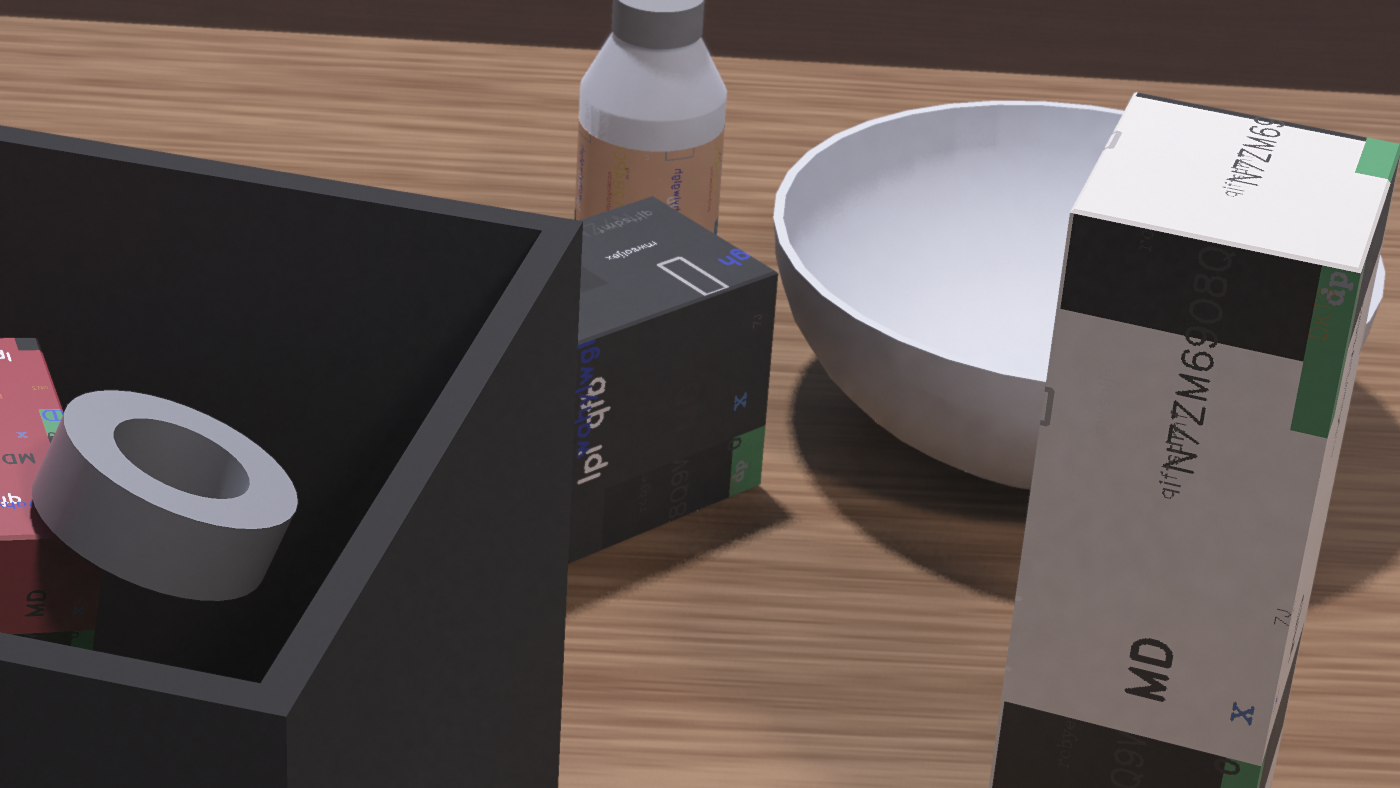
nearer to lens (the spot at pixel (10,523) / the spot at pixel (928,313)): The spot at pixel (10,523).
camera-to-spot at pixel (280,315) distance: 0.707 m.
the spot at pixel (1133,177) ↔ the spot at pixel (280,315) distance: 0.209 m.
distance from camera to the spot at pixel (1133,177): 0.653 m.
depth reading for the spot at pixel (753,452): 0.893 m.
